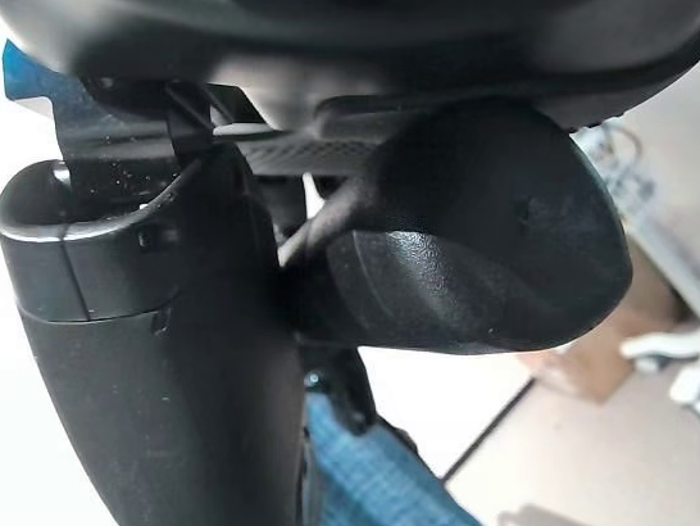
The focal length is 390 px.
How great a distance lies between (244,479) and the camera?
87mm

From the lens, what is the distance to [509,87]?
0.069 metres

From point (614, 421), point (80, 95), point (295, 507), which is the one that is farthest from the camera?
point (614, 421)

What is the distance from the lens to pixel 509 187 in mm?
74

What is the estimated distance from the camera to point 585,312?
0.073 meters

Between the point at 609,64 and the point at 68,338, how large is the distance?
0.357ft

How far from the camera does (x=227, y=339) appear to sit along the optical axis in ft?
0.265

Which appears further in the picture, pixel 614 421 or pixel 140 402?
pixel 614 421

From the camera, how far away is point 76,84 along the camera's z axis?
67mm

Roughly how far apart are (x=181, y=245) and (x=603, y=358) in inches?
49.38

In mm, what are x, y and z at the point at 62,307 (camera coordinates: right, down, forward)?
(-54, 8, 72)

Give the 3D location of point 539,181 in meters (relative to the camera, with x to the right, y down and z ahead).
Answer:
(0.035, -0.015, 0.073)

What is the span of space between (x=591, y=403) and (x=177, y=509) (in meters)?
1.281

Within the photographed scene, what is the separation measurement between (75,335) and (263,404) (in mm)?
41

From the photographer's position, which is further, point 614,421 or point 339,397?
point 614,421

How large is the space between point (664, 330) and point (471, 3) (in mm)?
1318

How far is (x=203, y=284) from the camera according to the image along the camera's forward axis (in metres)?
0.077

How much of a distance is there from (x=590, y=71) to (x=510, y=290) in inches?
1.50

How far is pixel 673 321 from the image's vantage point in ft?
3.460

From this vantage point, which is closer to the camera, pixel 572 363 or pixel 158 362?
pixel 158 362

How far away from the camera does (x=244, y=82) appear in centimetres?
6.7

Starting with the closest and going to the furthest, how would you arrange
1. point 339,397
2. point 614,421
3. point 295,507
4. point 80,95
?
point 80,95 < point 295,507 < point 339,397 < point 614,421

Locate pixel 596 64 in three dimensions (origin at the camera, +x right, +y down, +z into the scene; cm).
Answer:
(3.9, -3.2, 6.5)
